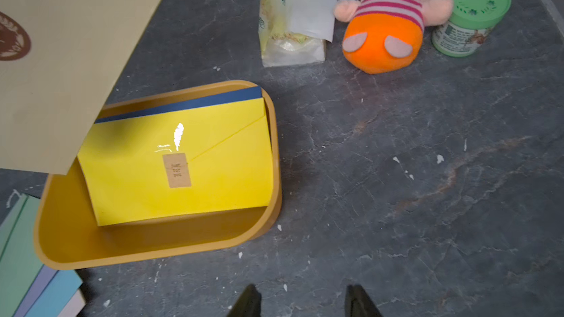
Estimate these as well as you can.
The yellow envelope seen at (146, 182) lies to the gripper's left.
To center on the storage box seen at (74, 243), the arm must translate left.
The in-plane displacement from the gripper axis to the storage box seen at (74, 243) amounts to 24.3 centimeters to the left and 8.6 centimeters down.
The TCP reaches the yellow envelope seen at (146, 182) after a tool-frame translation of 17.7 centimeters to the left, 3.9 centimeters down and 15.0 centimeters forward.
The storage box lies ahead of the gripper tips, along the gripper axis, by 11.2 centimeters.
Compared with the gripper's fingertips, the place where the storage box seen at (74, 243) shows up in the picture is higher.
